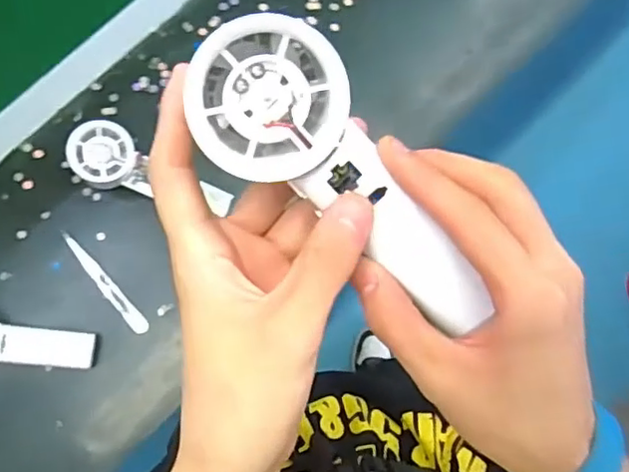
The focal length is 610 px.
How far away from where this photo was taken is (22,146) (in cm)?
60.3

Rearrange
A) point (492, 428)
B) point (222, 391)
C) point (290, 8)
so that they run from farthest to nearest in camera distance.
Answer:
point (290, 8)
point (492, 428)
point (222, 391)

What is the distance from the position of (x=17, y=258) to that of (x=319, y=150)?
0.47 meters

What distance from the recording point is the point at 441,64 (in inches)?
26.14

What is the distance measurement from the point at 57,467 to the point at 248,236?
0.45 meters

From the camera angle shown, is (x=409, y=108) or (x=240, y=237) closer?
(x=240, y=237)

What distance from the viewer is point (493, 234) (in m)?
0.23

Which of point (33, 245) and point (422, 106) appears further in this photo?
point (422, 106)

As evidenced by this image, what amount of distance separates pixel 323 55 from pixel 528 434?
164 mm

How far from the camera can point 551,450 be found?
0.789 ft

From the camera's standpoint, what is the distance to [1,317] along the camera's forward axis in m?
0.59

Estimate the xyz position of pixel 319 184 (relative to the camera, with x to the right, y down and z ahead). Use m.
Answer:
(0.002, -0.020, 0.240)

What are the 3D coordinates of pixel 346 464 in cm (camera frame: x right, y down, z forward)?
(2.2, 15.7, 42.1)

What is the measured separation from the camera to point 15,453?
572 mm

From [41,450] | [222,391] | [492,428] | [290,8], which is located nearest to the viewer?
[222,391]

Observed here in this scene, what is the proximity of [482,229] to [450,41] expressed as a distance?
0.49 meters

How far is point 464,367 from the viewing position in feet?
0.78

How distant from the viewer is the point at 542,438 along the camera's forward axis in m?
0.24

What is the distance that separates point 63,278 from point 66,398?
0.12 meters

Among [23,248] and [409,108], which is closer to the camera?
[23,248]

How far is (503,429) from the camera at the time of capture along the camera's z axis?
9.54 inches

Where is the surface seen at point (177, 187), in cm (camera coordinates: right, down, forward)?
(-5.3, -1.9, 23.6)

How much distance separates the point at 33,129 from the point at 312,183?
0.47m
